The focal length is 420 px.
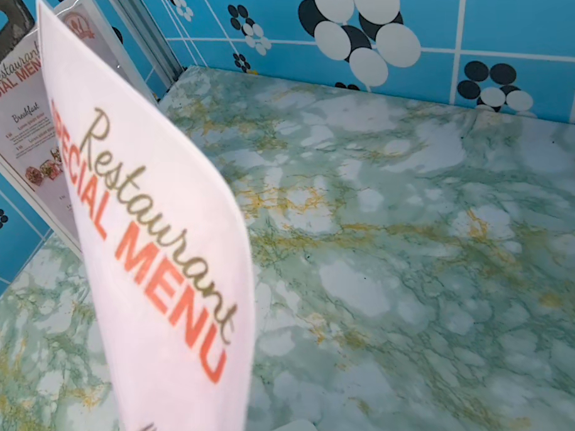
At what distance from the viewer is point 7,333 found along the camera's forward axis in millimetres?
607

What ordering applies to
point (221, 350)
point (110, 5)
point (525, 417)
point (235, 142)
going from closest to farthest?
1. point (221, 350)
2. point (525, 417)
3. point (235, 142)
4. point (110, 5)

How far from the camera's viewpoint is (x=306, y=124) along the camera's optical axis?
61.7 cm

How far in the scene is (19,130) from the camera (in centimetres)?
45.7

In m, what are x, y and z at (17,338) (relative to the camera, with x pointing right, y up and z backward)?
(-0.430, -0.184, -0.591)

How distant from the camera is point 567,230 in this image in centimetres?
42.9

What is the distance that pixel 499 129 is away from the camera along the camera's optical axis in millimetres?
511

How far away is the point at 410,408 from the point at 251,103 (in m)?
0.470

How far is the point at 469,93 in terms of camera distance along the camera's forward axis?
533 millimetres

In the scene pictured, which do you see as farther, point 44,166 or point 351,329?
point 44,166

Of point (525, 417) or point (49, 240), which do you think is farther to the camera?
point (49, 240)

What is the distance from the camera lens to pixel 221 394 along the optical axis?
8.4cm

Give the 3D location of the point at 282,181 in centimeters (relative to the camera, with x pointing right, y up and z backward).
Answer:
(-1.1, 4.0, -57.1)

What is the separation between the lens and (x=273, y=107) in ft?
2.169

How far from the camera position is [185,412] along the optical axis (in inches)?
3.51

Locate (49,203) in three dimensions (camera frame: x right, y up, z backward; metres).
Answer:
(-0.319, 0.016, -0.516)

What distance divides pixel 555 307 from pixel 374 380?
0.153m

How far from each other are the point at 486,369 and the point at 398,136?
10.58 inches

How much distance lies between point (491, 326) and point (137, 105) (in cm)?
37.6

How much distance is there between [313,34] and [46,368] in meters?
0.570

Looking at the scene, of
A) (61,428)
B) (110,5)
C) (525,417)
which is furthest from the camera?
(110,5)

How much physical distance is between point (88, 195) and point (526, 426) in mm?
367

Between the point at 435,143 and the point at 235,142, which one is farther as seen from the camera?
the point at 235,142
